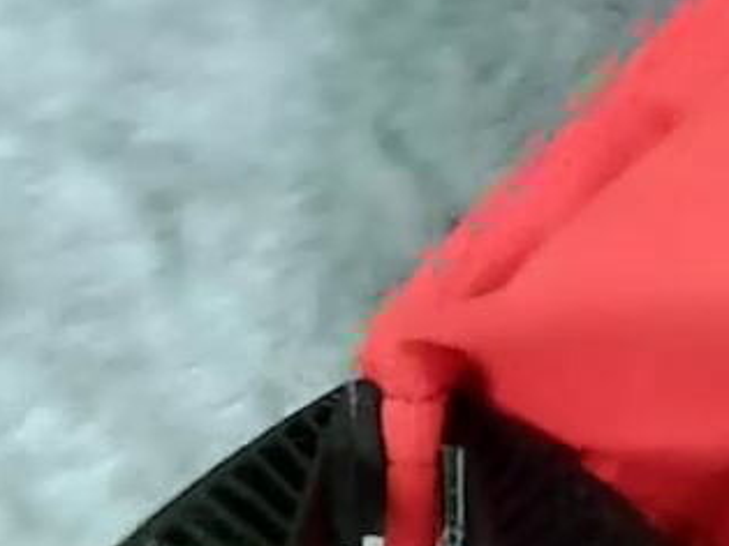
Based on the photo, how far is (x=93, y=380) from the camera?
0.435ft

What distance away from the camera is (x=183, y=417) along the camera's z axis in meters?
0.13

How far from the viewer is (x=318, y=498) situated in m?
0.11

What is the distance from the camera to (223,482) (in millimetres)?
109

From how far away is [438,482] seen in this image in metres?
0.12

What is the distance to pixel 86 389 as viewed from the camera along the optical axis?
0.437 feet

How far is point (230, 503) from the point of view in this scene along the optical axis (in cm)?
10.7

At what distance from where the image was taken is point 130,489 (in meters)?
0.14
